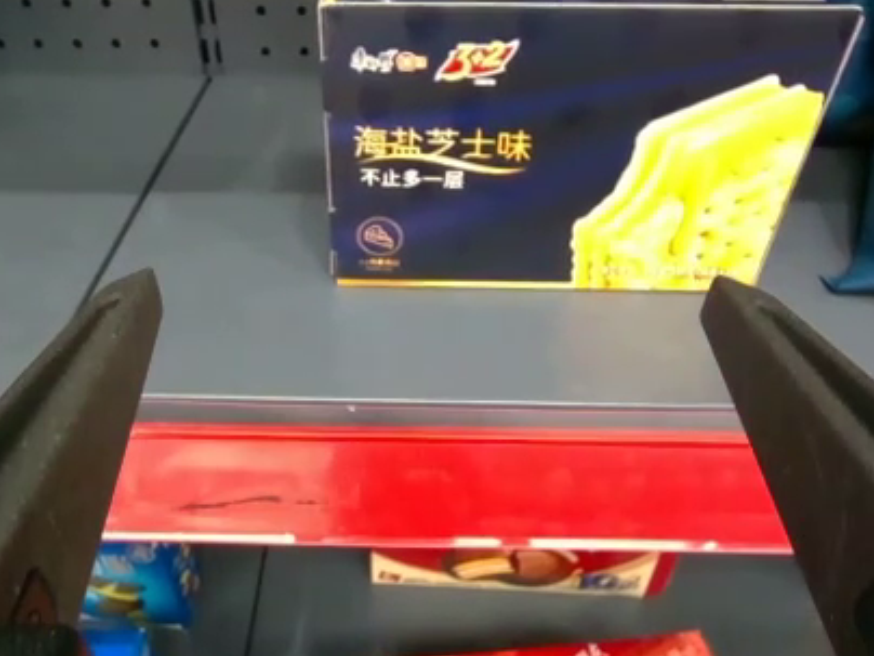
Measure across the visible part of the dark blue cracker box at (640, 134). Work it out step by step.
Real span: about 15.8 cm
Edges: (328, 131), (812, 137)
Apparent span = sqrt((812 - 328)^2 + (137 - 131)^2) = 484 px
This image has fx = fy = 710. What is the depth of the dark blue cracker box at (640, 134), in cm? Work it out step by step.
Distance from the camera = focal length * real span / apparent span = 710 * 15.8 / 484 = 23.2 cm
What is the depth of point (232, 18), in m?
0.415
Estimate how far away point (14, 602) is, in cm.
7.2
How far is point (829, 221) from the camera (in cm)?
30.5
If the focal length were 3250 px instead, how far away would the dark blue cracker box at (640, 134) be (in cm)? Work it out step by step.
Distance from the camera = focal length * real span / apparent span = 3250 * 15.8 / 484 = 106.1 cm
